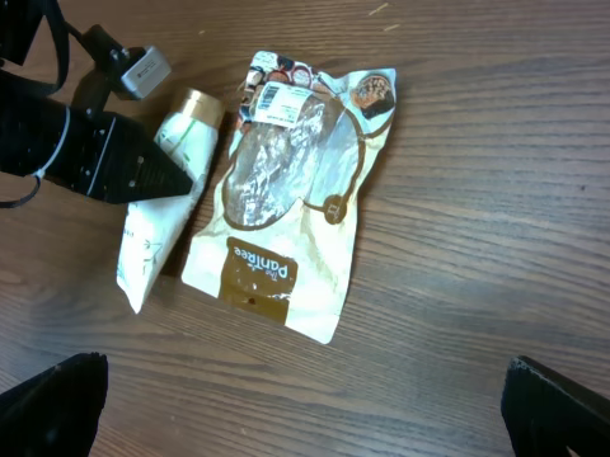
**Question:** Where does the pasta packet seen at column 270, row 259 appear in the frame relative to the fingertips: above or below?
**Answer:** Above.

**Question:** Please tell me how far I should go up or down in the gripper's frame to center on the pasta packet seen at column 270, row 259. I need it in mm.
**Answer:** 102 millimeters down.

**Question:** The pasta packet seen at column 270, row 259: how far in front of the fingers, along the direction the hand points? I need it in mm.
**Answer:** 240 millimeters.

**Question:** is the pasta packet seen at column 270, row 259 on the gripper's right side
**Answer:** no

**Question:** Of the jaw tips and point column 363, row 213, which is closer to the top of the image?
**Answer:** Point column 363, row 213.

